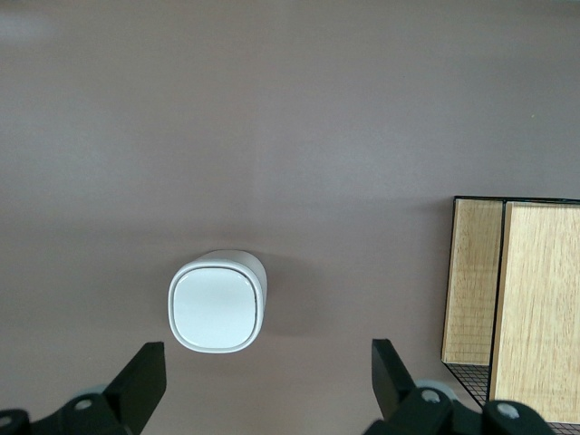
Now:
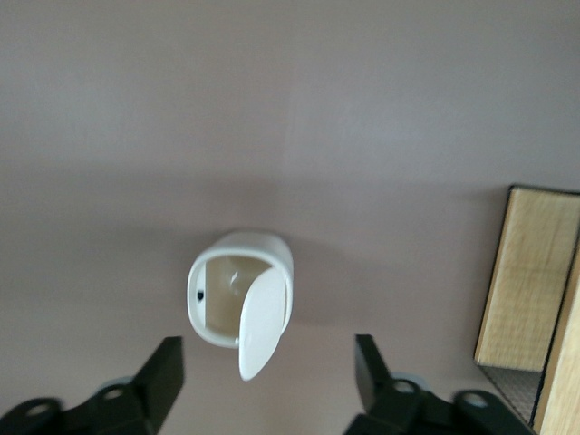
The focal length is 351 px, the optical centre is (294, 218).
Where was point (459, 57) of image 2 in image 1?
[398, 90]
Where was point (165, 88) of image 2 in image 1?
[147, 128]
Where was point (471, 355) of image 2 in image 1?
[439, 355]
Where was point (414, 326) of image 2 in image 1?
[383, 332]
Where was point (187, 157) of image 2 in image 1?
[167, 187]
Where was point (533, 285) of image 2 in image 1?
[484, 284]
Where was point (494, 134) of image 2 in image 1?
[435, 153]
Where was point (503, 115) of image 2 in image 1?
[441, 136]
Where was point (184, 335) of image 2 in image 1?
[168, 354]
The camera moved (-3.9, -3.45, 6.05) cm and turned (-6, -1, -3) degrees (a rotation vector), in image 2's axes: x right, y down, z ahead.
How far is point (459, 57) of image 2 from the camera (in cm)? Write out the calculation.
Match in image 1: (398, 90)
Lens distortion: small
Corrected for the turn = (398, 90) rotated by (6, 1, 3) degrees = (417, 52)
Parallax in x = 417 − 459 = -42 px
Pixels from centre = 417 − 294 = 123 px
Depth = (focal length × move right − pixels from centre × move ahead) ÷ parallax = (351 × (-3.9) − 123 × 6.05) ÷ (-42) = (-1368.9 − 744.15) ÷ (-42) = -2113.05 ÷ (-42) = 50.3 cm
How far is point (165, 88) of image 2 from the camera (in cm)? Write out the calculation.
Match in image 1: (147, 128)
Lens distortion: small
Corrected for the turn = (147, 128) rotated by (6, 1, 3) degrees = (155, 81)
Parallax in x = 155 − 165 = -10 px
Pixels from centre = 155 − 294 = -139 px
Depth = (focal length × move right − pixels from centre × move ahead) ÷ parallax = (351 × (-3.9) − (-139) × 6.05) ÷ (-10) = (-1368.9 − (-840.95)) ÷ (-10) = -527.95 ÷ (-10) = 52.8 cm
